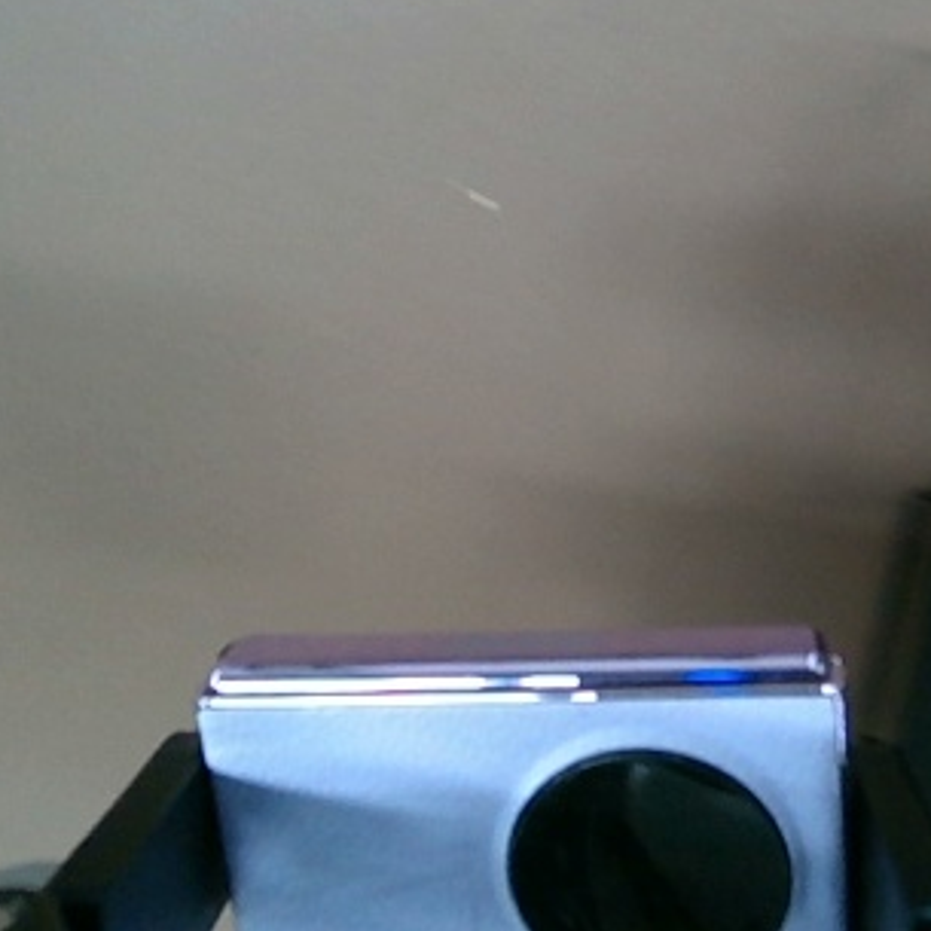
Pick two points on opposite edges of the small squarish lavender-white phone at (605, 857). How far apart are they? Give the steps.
Physical size ≈ 7.4 cm
Opposite edges: (226, 864), (846, 853)
Apparent size = sqrt((846 - 226)^2 + (864 - 853)^2) = 620 px
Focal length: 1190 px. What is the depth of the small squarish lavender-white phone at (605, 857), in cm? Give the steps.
Distance = focal length * physical size / apparent size = 1190 * 7.4 / 620 = 14.2 cm
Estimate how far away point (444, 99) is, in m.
0.351
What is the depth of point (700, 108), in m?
0.347
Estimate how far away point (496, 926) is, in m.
0.140
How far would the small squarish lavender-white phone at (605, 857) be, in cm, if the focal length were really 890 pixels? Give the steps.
Distance = focal length * physical size / apparent size = 890 * 7.4 / 620 = 10.6 cm
